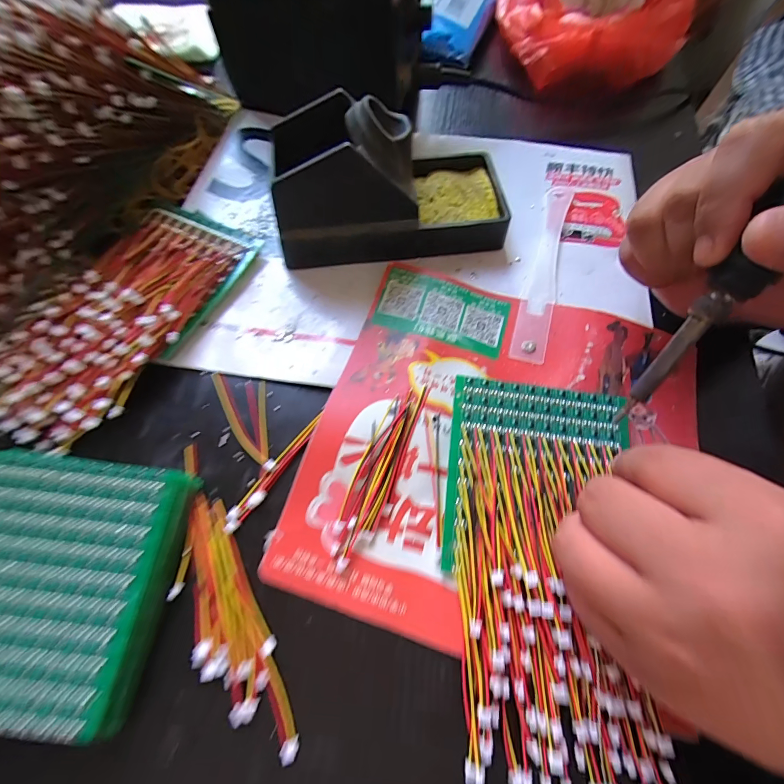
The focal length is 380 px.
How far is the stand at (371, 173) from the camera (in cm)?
24.4
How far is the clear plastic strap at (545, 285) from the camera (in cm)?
25.9
